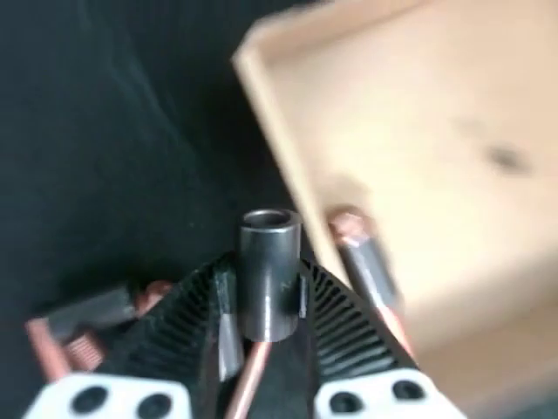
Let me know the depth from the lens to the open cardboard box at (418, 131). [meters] 0.175
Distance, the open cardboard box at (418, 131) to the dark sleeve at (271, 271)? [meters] 0.102
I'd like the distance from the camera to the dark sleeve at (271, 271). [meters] 0.115
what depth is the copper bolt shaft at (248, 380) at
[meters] 0.185
